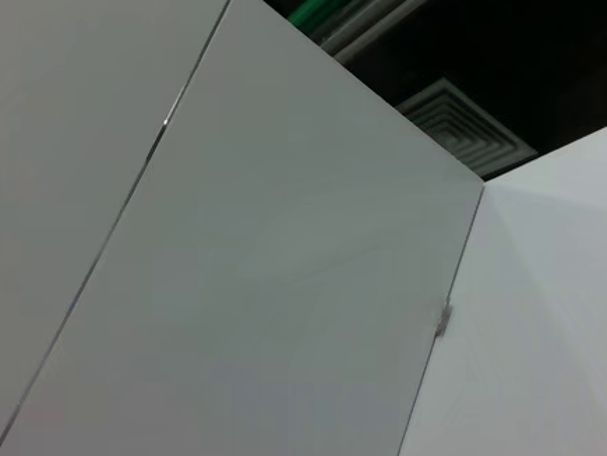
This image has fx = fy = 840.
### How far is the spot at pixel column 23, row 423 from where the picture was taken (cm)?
72 cm, roughly.

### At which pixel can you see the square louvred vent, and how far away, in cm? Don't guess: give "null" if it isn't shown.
column 466, row 124, 360 cm

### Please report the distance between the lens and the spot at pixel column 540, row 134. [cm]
Approximately 357 cm.

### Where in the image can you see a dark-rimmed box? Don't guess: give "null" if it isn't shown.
null

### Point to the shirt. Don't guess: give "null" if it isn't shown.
null

